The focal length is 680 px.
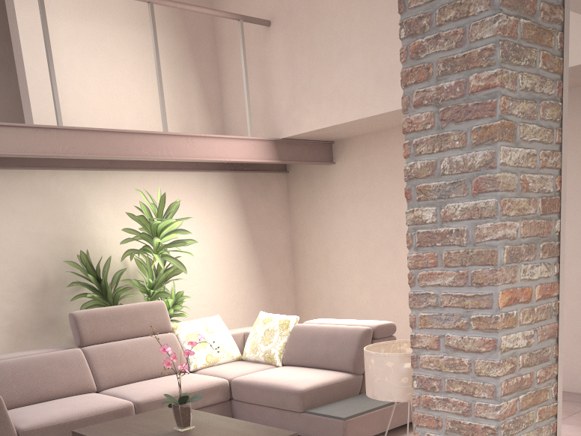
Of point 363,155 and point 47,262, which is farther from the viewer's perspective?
point 363,155

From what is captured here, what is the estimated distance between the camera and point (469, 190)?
2.42 m

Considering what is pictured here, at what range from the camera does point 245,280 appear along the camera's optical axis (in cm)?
715

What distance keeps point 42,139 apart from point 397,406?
10.2 feet

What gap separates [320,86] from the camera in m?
6.25

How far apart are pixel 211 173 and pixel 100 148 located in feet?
5.44

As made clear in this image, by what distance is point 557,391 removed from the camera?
258cm

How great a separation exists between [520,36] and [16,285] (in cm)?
447

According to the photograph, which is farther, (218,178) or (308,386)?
(218,178)

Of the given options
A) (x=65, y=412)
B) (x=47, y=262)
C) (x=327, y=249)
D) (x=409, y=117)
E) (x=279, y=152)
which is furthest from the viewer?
(x=327, y=249)

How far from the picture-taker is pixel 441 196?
8.21 feet

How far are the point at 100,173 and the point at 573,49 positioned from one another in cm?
379

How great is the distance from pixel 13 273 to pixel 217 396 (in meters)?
2.04

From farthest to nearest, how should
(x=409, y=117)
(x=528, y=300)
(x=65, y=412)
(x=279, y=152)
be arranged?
(x=279, y=152) > (x=65, y=412) > (x=409, y=117) > (x=528, y=300)

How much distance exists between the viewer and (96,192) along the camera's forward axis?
6169mm

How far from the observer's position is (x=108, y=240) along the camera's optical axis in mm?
6186

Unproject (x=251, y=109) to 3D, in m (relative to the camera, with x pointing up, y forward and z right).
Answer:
(0.96, 6.95, -0.37)

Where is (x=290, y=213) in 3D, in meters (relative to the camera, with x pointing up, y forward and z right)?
(0.03, 7.60, 0.00)

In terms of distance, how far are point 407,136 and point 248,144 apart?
3.89 m

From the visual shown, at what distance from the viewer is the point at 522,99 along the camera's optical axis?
2.43 metres

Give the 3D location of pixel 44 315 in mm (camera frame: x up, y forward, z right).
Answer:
(-790, 5717, -2050)

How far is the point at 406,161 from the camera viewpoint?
262 cm

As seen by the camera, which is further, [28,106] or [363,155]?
[363,155]
